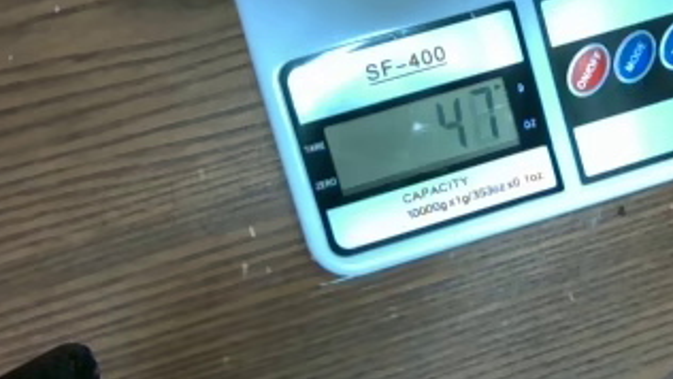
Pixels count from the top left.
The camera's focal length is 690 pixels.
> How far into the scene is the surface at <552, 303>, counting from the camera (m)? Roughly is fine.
roughly 0.21 m
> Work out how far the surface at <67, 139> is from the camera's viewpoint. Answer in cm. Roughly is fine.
roughly 22 cm
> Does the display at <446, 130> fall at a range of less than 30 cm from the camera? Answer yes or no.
yes
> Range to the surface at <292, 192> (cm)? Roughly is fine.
roughly 20 cm
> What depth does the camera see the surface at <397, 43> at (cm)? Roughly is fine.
roughly 19 cm
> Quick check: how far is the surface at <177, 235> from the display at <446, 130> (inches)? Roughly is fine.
roughly 3 in
